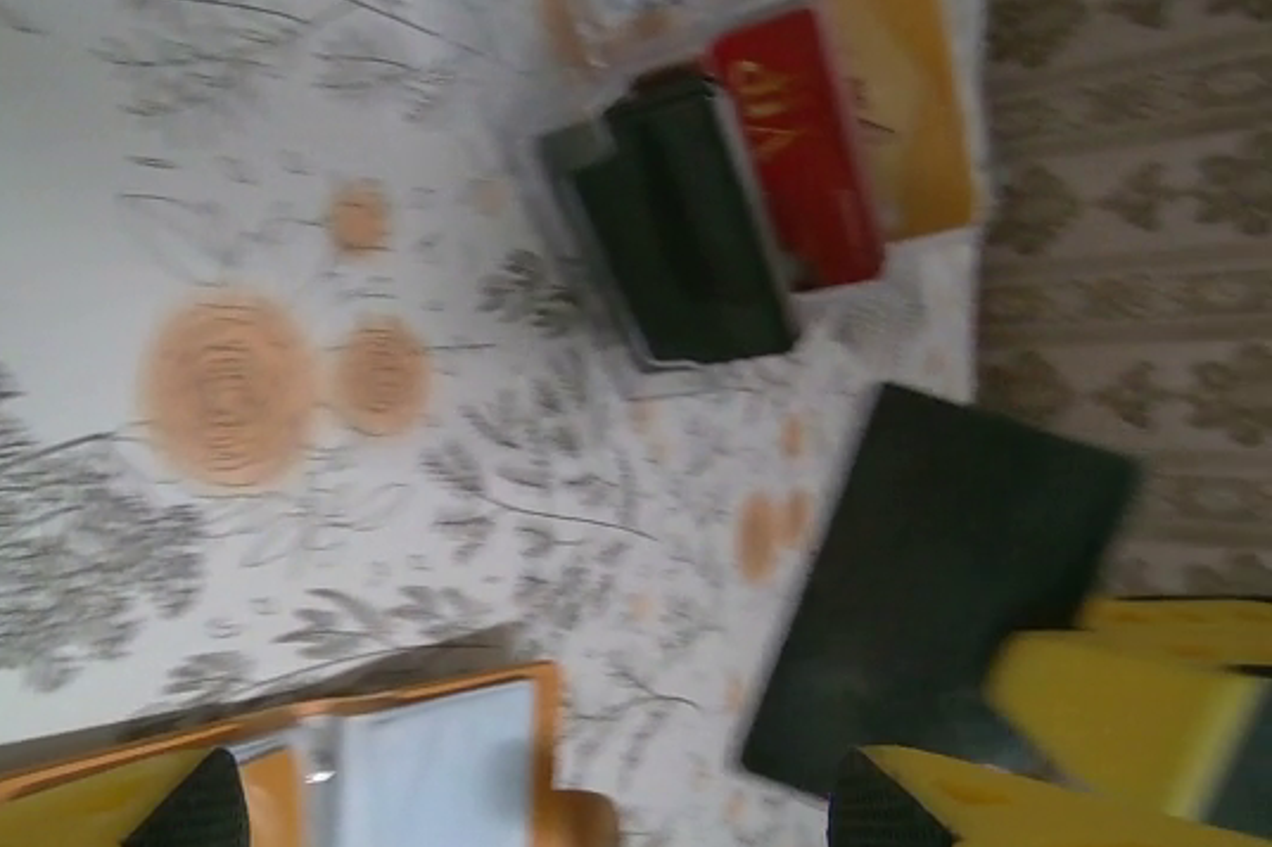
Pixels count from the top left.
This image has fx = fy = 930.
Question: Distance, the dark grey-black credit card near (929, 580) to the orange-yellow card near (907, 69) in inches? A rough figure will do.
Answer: It's about 6in.

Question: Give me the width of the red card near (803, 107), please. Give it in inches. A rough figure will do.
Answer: About 1in across.

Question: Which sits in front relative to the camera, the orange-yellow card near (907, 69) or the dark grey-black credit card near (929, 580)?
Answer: The dark grey-black credit card is nearer the lens.

